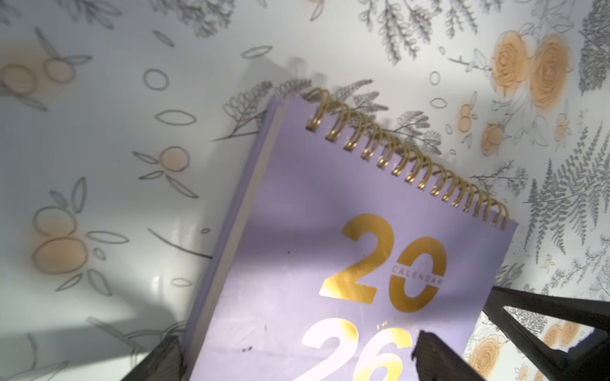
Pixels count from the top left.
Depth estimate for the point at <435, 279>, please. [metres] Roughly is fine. ~0.14 m
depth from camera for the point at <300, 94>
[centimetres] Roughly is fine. ~10 cm
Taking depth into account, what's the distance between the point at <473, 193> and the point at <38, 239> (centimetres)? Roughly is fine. ~18 cm
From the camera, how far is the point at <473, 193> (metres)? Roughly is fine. ~0.14 m
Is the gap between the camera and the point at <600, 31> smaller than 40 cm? yes
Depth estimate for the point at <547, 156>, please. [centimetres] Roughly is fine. ~18 cm
